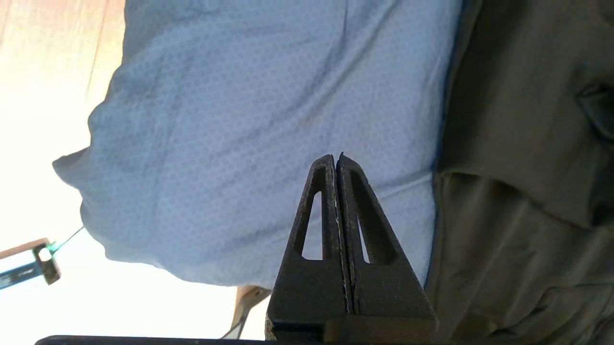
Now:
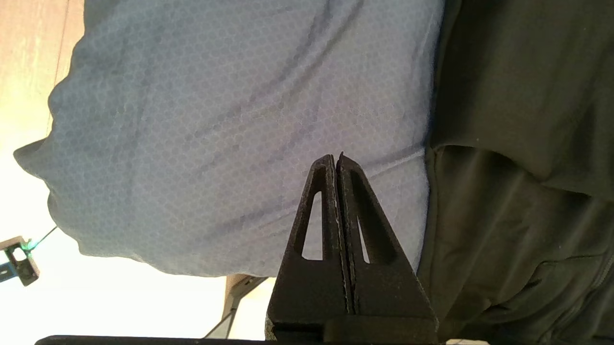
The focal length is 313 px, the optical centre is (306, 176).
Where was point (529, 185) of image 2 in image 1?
[536, 211]
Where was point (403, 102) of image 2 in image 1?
[412, 129]
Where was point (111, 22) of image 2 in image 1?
[148, 53]
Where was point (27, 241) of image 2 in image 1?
[51, 243]
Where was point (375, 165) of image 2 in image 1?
[384, 187]
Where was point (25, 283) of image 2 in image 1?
[48, 282]
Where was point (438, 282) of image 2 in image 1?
[443, 303]
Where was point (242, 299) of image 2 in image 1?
[251, 309]
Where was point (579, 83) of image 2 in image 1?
[586, 114]
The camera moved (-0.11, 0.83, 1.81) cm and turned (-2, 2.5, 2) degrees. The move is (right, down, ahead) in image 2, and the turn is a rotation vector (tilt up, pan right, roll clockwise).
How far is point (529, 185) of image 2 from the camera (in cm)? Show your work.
Same point in image 1: (536, 211)
Lens distortion: small
With the camera's turn undone = (536, 211) rotated by (2, -2.5, -2) degrees = (516, 192)
Shift in x = 516 - 529 = -13 px
Pixels from centre = 516 - 306 = 210 px
Depth = (focal length * move right - pixels from centre * move ahead) / shift = (313 * (-0.11) - 210 * 1.81) / (-13) = (-34.43 - 380.1) / (-13) = -414.53 / (-13) = 31.9 cm
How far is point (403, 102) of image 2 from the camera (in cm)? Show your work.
Same point in image 1: (412, 129)
Lens distortion: small
With the camera's turn undone = (412, 129) rotated by (2, -2.5, -2) degrees = (396, 115)
Shift in y = 115 - 102 = 13 px
Pixels from centre = 115 - 176 = -61 px
Depth = (focal length * move down - pixels from centre * move ahead) / shift = (313 * 0.83 - (-61) * 1.81) / 13 = (259.79 - (-110.41)) / 13 = 370.2 / 13 = 28.5 cm
